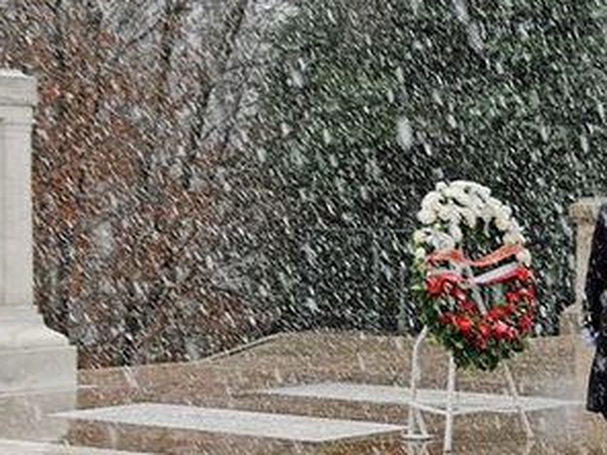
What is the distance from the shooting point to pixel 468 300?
12031mm

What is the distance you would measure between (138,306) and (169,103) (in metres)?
2.98

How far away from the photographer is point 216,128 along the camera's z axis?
1206 inches

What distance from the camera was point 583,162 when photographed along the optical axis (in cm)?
3192

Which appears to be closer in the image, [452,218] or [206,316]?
[452,218]

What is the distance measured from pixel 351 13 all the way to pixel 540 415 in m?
17.2

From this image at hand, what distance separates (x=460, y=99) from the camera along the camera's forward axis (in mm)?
31506

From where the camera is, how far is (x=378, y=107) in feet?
101

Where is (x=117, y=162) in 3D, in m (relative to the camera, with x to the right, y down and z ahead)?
(-2.60, -0.91, 27.34)

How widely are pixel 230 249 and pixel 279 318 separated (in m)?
1.52

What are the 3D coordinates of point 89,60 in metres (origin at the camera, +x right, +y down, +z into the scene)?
(-3.00, -2.34, 27.24)

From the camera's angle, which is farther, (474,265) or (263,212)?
(263,212)

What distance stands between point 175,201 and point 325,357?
8368mm

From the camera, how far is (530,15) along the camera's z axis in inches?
1269

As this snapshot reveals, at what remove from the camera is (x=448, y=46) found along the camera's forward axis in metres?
32.0

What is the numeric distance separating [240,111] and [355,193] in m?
2.28

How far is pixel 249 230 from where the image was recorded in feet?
100

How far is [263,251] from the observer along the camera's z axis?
102 feet

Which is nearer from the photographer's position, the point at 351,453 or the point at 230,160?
the point at 351,453

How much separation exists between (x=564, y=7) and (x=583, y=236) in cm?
1001

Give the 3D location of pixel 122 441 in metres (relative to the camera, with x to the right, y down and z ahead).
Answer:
(-1.19, 1.40, 12.79)
